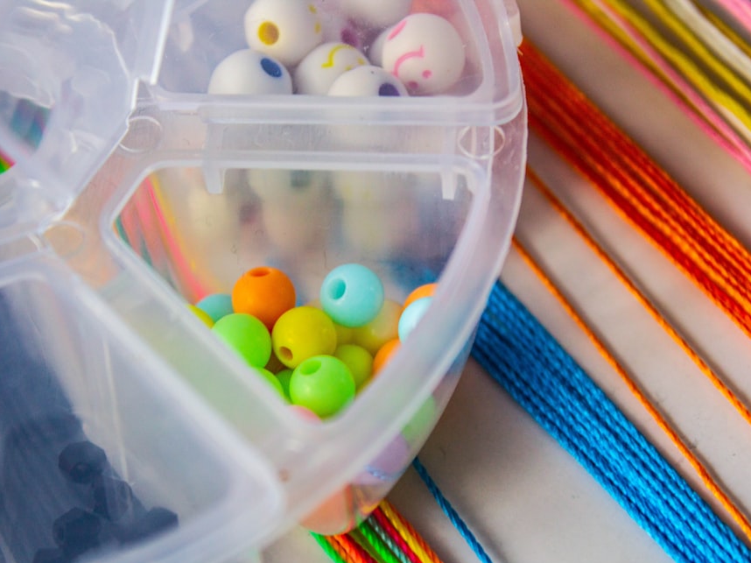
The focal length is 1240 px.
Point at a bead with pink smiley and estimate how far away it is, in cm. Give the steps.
Position in the image: (424, 53)
Endpoints: (385, 31), (460, 74)
Size in the image = √((460 - 385)² + (74 - 31)²) = 86 px
Physical size ≈ 1.1 cm
Distance = focal length · physical size / size in the image = 1240 · 1.1 / 86 = 15.9 cm
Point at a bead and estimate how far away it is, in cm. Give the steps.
Position in the image: (250, 75)
Endpoints: (211, 74), (291, 79)
Size in the image = √((291 - 211)² + (79 - 74)²) = 80 px
Physical size ≈ 1.0 cm
Distance = focal length · physical size / size in the image = 1240 · 1.0 / 80 = 15.5 cm
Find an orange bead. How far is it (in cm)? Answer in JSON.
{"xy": [263, 294], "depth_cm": 15.4}
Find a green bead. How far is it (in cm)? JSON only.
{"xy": [322, 385], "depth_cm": 14.2}
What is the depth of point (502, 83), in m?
0.147
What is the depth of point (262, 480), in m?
0.122
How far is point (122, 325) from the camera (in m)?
0.132
